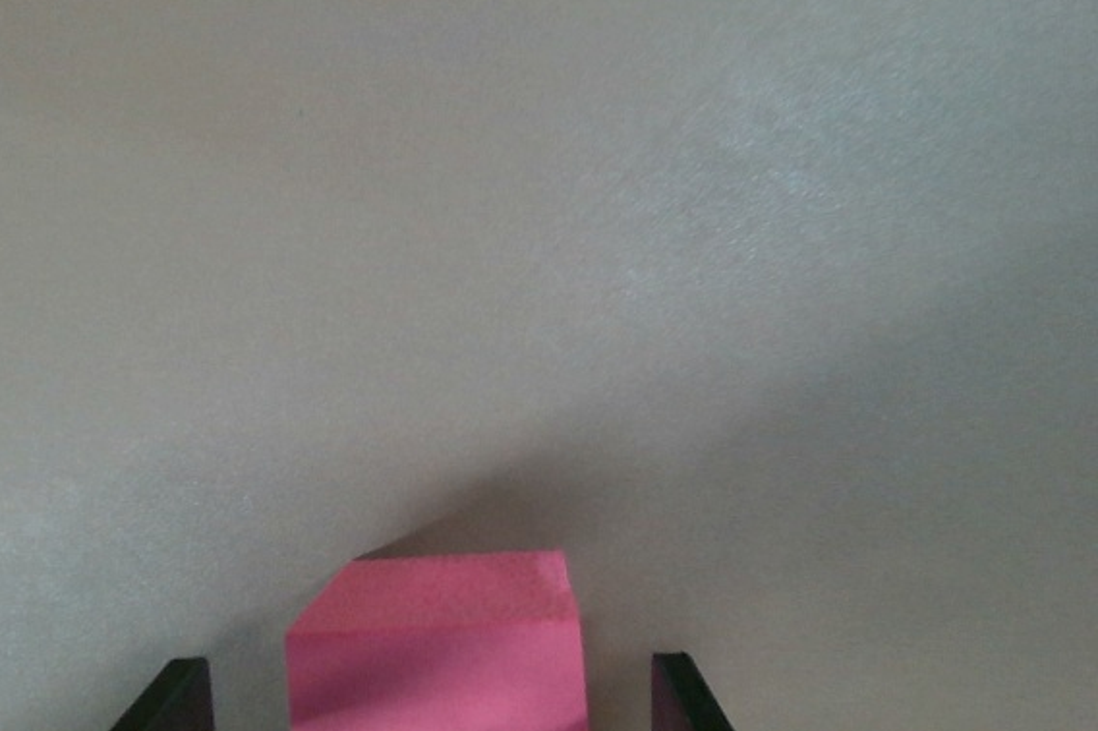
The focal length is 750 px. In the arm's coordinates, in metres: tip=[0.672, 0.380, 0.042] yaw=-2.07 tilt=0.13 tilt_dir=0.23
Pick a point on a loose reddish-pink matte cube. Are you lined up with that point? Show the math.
Loose reddish-pink matte cube: pixel (437, 699)
Going straight down, the gripper lands at: (434, 664)
Offset right in the image ~ 0.003 m
Offset up in the image ~ -0.002 m
Image right, in the arm's axes = (cos(yaw), sin(yaw)) = (cos(-2.07), sin(-2.07)) = (-0.479, -0.878)
Image up, in the arm's axes = (-sin(yaw), cos(yaw)) = (0.878, -0.479)
Move = offset right * image right + offset up * image up = 0.003 * (-0.479, -0.878) + (-0.002) * (0.878, -0.479) = (-0.003, -0.002) m
Goal = tip + move = (0.672, 0.380) + (-0.003, -0.002) = (0.669, 0.378) m
Length of the move = sqrt((-0.003)**2 + (-0.002)**2) = 0.004 m
Lined up (within 0.02 m)? 0.004 < 0.02, so yes
